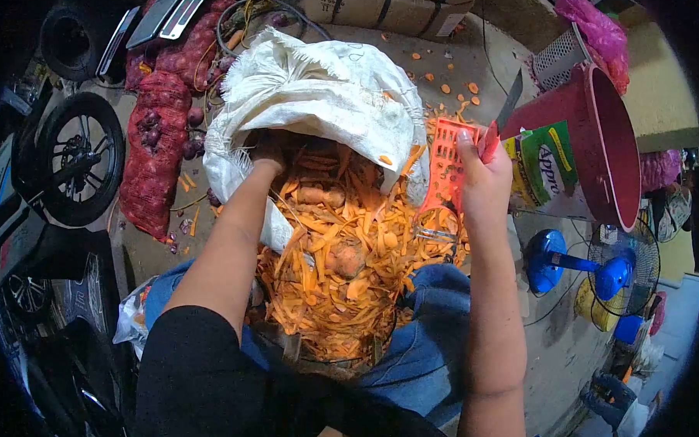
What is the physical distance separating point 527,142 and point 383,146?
44.7 centimetres

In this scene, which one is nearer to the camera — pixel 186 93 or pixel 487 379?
pixel 487 379

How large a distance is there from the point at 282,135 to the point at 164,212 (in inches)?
20.19

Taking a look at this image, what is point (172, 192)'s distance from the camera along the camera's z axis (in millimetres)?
670

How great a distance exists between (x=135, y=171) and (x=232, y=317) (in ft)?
2.486

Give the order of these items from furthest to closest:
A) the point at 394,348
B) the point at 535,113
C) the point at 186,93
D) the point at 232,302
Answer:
the point at 186,93 > the point at 535,113 > the point at 394,348 > the point at 232,302

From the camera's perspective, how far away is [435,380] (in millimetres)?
274

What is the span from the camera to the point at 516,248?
810 mm

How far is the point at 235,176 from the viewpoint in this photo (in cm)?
47.5

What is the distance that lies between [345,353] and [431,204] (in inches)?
27.95

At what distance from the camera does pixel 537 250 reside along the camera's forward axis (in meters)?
0.817

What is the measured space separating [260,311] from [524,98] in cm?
148.2

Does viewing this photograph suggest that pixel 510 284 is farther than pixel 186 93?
No

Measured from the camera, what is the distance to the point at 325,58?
0.401m

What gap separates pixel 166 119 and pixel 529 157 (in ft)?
3.672

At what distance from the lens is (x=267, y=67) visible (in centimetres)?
43.4

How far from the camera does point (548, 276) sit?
2.708ft

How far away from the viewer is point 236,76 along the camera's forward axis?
40.8 cm

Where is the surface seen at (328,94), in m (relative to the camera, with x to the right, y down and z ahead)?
(-0.035, -0.208, 0.361)

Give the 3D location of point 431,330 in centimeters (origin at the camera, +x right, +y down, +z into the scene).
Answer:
(13.6, 18.5, 34.6)

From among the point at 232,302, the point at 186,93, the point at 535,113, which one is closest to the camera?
the point at 232,302

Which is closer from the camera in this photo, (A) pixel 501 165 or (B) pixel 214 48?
(A) pixel 501 165

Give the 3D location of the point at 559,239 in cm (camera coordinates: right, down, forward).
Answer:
(102.4, 10.1, 81.6)
